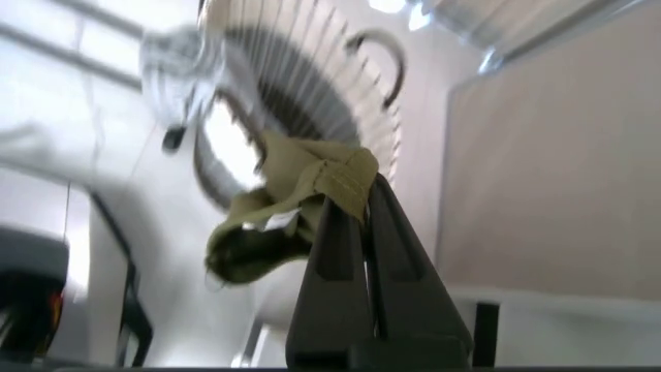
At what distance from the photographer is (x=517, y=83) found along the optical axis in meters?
1.107

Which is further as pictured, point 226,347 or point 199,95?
point 226,347

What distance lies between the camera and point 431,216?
3.903ft

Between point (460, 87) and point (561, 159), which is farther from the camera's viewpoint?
point (460, 87)

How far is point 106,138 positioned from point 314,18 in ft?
1.933

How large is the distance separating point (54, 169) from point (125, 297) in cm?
41.0

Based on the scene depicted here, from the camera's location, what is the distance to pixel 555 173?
35.53 inches

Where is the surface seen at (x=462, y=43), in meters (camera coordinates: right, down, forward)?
(0.580, -0.618, 1.438)

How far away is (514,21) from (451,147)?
588mm

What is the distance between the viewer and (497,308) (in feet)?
3.582

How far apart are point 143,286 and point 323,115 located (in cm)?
60.4

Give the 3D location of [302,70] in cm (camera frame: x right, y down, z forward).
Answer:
(-5.8, -27.3, 78.7)

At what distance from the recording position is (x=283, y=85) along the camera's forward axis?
0.861 meters

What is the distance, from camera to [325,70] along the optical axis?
0.741 metres

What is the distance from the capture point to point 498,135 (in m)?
1.103

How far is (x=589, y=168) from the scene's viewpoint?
83.2 centimetres

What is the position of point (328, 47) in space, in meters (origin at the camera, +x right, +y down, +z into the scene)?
(0.004, -0.287, 0.685)

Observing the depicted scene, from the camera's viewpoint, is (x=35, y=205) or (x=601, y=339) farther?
(x=601, y=339)

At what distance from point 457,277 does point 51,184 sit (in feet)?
3.429

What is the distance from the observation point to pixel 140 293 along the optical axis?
80.5 centimetres

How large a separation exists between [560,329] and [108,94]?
1342mm

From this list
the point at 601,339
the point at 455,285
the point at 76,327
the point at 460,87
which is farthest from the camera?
the point at 460,87

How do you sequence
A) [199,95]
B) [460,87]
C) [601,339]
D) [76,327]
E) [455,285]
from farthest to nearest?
[460,87]
[455,285]
[601,339]
[76,327]
[199,95]
